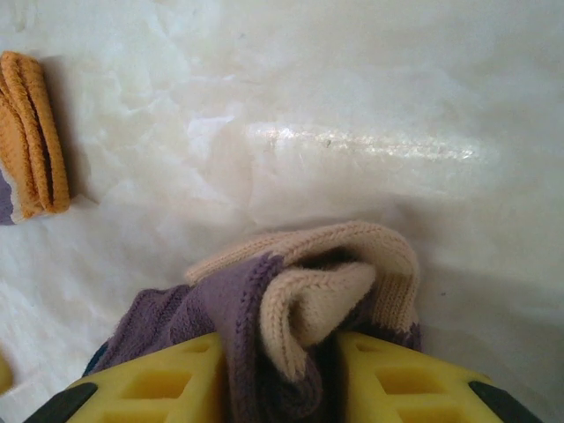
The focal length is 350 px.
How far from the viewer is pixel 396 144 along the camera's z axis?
0.086m

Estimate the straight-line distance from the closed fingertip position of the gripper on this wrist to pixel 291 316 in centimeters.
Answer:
3.1

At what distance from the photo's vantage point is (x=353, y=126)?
0.091 meters

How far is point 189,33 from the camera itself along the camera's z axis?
4.47 inches

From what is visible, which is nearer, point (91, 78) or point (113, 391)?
point (113, 391)

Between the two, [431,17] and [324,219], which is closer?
[431,17]

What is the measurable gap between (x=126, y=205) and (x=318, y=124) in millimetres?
100

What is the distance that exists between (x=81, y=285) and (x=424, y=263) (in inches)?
7.31

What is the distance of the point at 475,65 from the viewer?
73 mm

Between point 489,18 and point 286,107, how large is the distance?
52mm

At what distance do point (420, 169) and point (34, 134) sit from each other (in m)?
0.160

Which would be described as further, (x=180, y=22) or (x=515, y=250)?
(x=180, y=22)

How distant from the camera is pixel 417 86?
0.080m

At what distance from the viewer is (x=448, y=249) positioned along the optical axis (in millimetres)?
84

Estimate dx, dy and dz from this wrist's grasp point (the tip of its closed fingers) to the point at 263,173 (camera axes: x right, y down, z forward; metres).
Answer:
(-0.007, -0.049, 0.016)

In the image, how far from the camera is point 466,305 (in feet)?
0.278

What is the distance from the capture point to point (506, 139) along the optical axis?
7.3cm

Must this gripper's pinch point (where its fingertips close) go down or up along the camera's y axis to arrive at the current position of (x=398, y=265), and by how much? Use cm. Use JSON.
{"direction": "up", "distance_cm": 2.4}

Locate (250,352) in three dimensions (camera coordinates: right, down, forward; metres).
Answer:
(-0.006, 0.026, 0.065)

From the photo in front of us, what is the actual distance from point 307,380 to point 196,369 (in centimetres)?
2.2

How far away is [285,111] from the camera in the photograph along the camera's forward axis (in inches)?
3.96

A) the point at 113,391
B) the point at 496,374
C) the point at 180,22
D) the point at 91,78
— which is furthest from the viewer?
the point at 91,78

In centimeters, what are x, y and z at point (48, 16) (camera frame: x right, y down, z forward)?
(-10.6, -9.0, 15.6)

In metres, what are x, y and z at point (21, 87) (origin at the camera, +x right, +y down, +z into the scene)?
(-0.112, -0.055, 0.147)

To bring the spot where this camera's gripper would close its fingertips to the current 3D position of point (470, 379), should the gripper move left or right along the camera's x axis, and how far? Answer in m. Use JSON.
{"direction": "right", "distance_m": 0.035}

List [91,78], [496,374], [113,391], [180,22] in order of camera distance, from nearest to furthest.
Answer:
[113,391]
[496,374]
[180,22]
[91,78]
